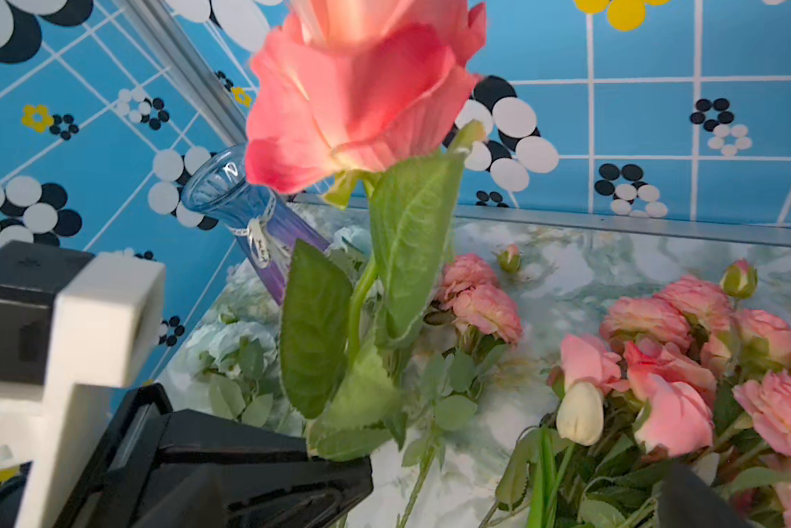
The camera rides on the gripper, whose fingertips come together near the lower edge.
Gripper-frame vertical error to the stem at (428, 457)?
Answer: Down: 0.31 meters.
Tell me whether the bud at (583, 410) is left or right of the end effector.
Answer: Right.
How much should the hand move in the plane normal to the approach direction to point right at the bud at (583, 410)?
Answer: Right: 0.12 meters / down: 0.20 meters.
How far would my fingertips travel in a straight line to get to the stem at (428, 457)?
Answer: 0.40 meters.
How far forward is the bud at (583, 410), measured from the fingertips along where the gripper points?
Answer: 0.21 meters.
